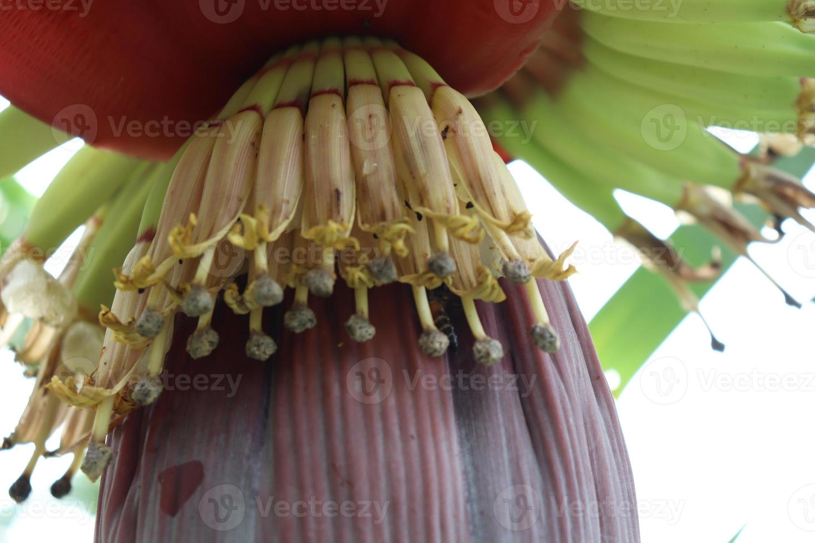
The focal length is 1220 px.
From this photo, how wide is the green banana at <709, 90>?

0.022 meters.

